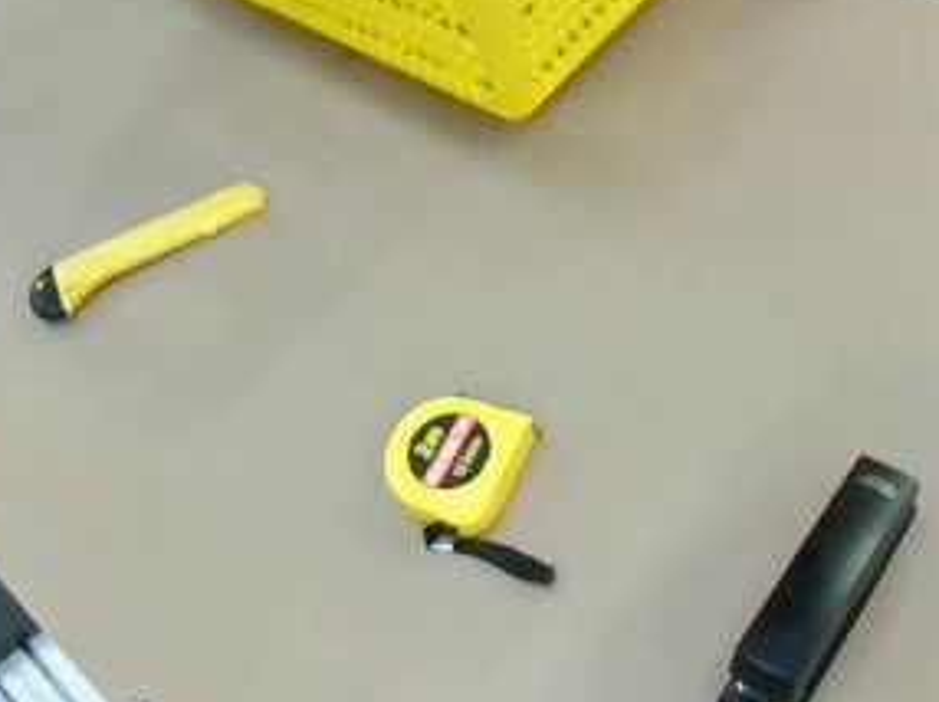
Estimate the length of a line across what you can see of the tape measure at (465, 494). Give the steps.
True size: about 7.2 cm
Edges: (455, 399), (473, 556)
Apparent size = sqrt((473 - 455)^2 + (556 - 399)^2) = 158 px
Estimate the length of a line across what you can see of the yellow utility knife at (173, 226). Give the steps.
True size: about 14.3 cm
Edges: (31, 307), (251, 183)
Apparent size = sqrt((251 - 31)^2 + (307 - 183)^2) = 253 px
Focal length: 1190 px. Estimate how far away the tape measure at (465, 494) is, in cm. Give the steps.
Distance = focal length * true size / apparent size = 1190 * 7.2 / 158 = 54.2 cm
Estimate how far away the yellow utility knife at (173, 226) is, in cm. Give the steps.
Distance = focal length * true size / apparent size = 1190 * 14.3 / 253 = 67.3 cm
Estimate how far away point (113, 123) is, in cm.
72.4
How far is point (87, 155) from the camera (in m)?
0.713
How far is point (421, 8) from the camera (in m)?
0.581
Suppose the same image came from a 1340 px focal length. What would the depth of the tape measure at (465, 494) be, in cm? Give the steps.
Distance = focal length * true size / apparent size = 1340 * 7.2 / 158 = 61.1 cm
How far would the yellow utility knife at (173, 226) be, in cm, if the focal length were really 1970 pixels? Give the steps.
Distance = focal length * true size / apparent size = 1970 * 14.3 / 253 = 111.3 cm
